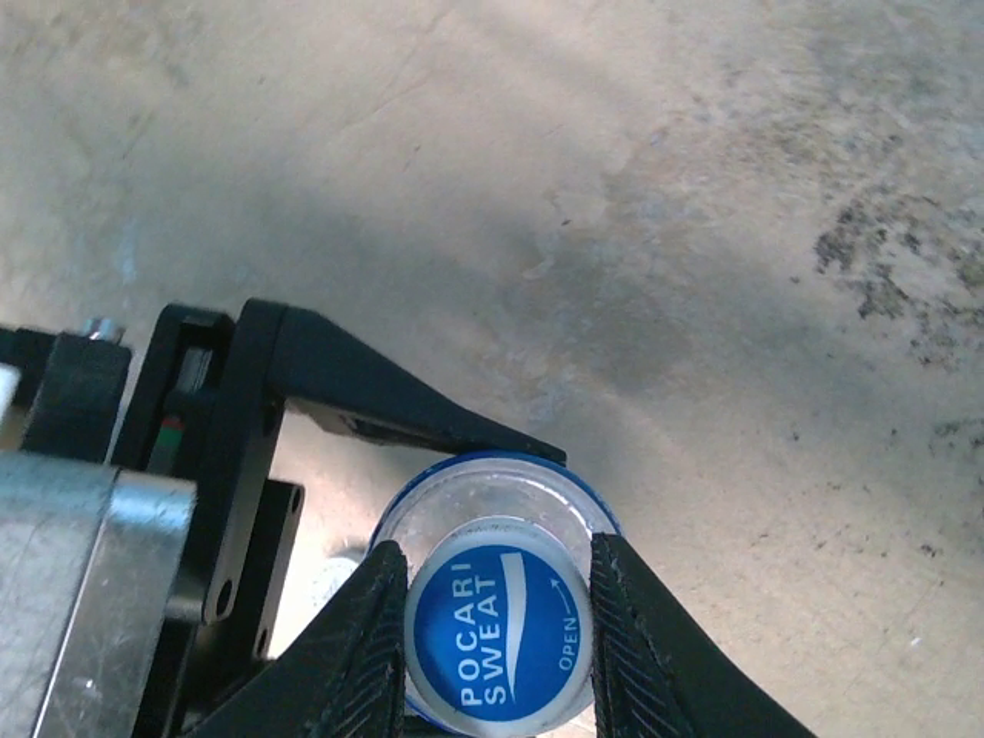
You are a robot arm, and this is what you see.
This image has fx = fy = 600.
the blue cap at (497, 603) camera range (metres)	0.09
